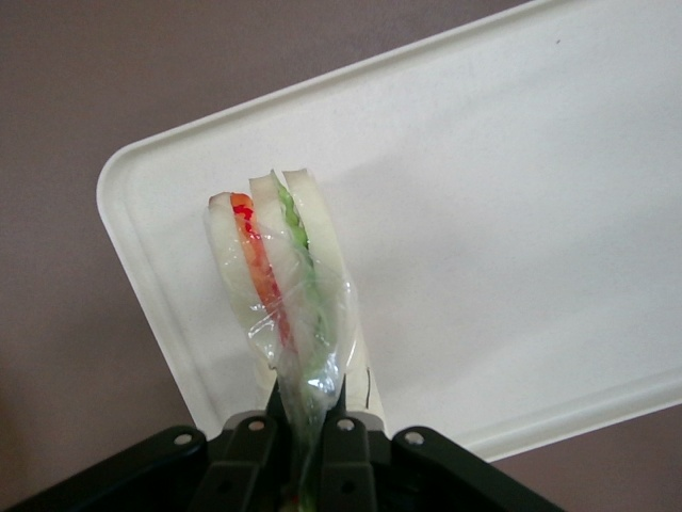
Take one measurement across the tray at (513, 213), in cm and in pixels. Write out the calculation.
Actual size ≈ 27.3 cm
Edge pixels: (375, 58), (498, 459)
Apparent size = √((498 - 375)² + (459 - 58)²) = 419 px
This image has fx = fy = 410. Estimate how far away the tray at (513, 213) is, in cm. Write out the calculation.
Depth = focal length × actual size / apparent size = 410 × 27.3 / 419 = 26.7 cm
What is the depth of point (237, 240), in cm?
16.6
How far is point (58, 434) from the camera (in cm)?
28.1
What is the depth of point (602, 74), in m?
0.24
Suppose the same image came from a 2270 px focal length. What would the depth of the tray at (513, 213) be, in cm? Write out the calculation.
Depth = focal length × actual size / apparent size = 2270 × 27.3 / 419 = 147.9 cm
